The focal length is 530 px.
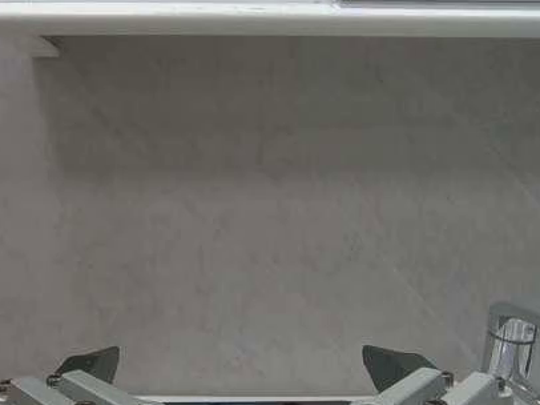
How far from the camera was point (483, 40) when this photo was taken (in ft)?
1.832

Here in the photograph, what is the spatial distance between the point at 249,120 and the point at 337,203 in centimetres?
12.6

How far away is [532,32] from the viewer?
461 mm

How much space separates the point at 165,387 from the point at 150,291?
11.0 cm

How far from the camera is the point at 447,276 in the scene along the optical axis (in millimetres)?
576

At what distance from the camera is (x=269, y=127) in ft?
1.794

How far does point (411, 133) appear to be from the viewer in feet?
1.837

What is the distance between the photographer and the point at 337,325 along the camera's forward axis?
0.568m

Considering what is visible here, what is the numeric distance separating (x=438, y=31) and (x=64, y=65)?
35.4 centimetres

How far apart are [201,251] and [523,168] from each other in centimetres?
34.8

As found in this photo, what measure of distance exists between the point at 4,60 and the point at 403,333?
0.511 m

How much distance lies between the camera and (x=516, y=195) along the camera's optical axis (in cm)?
57.7

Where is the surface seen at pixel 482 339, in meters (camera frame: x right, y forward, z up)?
(0.231, 0.586, -0.150)

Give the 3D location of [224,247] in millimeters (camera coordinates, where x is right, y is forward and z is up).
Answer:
(-49, 552, -47)

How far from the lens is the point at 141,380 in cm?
55.5

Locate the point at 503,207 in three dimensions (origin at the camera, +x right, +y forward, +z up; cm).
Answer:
(24.4, 57.6, -0.6)

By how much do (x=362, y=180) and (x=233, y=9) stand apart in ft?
0.737

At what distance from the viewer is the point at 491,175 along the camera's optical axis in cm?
57.2
